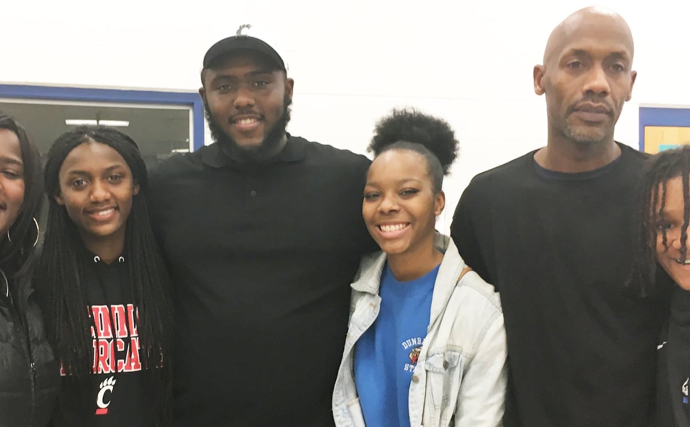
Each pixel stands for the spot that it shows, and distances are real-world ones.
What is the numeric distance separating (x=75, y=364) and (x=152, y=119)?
4.97 feet

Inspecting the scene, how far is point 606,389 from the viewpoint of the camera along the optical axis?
1.45 m

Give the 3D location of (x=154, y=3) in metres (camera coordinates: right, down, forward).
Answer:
(-0.87, -0.96, 2.61)

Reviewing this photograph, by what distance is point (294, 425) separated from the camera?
159 cm

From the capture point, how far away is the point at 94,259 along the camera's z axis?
160cm

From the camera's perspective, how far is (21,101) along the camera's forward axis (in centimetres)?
255

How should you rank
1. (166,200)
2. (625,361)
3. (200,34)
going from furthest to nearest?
(200,34)
(166,200)
(625,361)

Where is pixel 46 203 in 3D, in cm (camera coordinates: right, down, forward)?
(-120, -4, 225)

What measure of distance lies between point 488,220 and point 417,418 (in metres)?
0.59

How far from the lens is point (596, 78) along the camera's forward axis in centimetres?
156

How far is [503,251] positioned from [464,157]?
57.3 inches

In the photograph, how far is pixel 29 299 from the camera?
148cm

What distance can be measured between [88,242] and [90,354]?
1.06 feet

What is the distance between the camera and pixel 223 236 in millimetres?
1631

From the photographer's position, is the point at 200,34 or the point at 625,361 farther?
the point at 200,34

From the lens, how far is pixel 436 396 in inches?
57.7

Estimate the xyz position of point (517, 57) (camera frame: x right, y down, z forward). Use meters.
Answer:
(0.90, -0.81, 3.05)

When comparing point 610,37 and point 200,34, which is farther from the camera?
point 200,34

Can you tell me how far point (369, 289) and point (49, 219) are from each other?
0.95 meters

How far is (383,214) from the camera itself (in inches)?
62.1

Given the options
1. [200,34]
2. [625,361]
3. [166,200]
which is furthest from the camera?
[200,34]

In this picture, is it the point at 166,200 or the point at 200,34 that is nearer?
the point at 166,200

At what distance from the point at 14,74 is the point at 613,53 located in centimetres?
238
